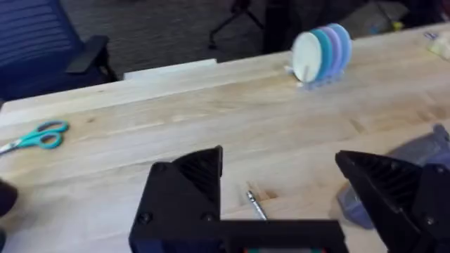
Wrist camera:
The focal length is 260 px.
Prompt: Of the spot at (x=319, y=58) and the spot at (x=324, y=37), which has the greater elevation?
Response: the spot at (x=324, y=37)

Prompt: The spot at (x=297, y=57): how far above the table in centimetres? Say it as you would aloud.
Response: three centimetres

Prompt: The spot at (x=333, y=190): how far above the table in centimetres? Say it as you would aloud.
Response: zero centimetres

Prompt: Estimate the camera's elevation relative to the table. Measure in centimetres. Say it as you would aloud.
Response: forty-seven centimetres

